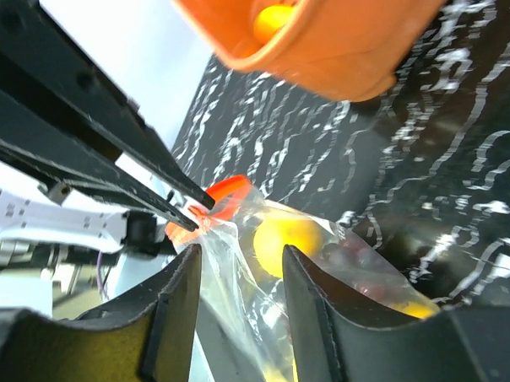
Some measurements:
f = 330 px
Does the TCP fall short of the yellow lemon at pixel <273, 17> after 70 cm along its heading? Reply YES or NO.
Answer: NO
How far is the yellow lemon at pixel <273, 17> laterally from where the fingertips are?
Answer: right by 3.9 cm
